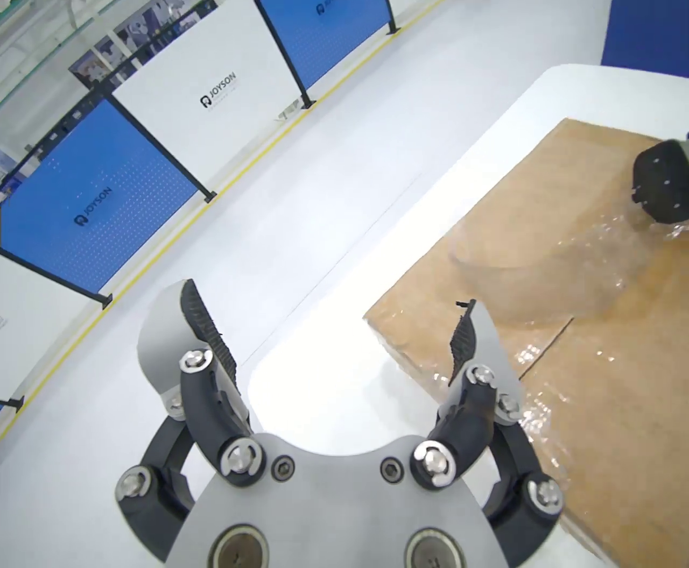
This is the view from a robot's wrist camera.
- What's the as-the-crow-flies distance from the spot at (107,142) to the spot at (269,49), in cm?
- 155.3 centimetres
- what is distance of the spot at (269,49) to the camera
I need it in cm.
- 214.4 centimetres
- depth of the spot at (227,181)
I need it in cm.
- 247.2 centimetres
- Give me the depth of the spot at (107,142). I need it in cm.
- 183.2 centimetres
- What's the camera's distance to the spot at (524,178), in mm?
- 241 millimetres
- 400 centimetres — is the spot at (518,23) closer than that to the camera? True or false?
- True
